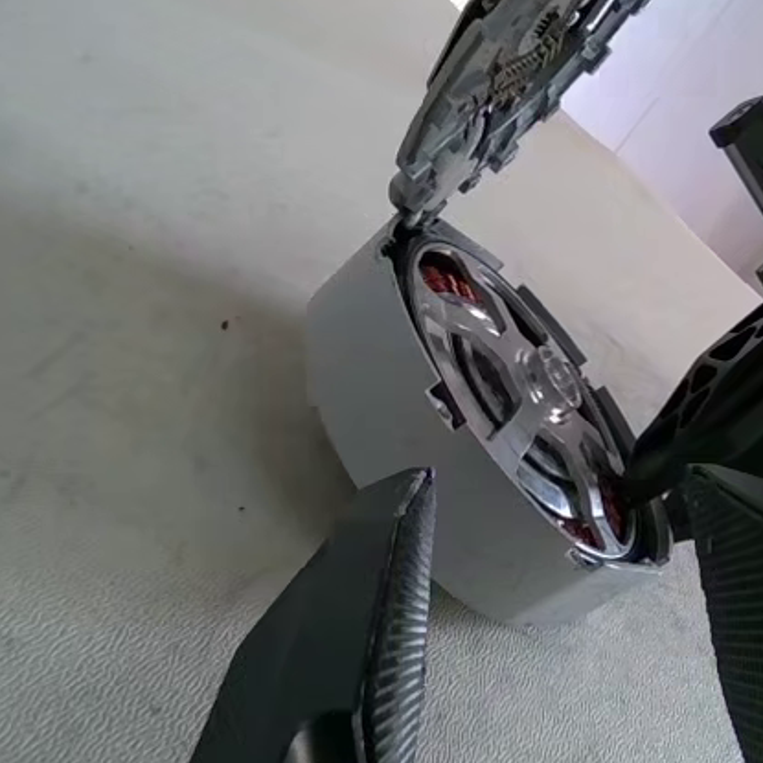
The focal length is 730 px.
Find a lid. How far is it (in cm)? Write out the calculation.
Pixel: (519, 63)
Opposite edges: (452, 30), (545, 117)
Size in pixels = √((545 - 452)² + (117 - 30)²) = 127 px
Actual size ≈ 2.4 cm
Distance = focal length · actual size / size in pixels = 730 · 2.4 / 127 = 13.8 cm
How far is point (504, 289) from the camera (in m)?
0.198
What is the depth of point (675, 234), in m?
0.590
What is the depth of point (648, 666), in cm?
17.7
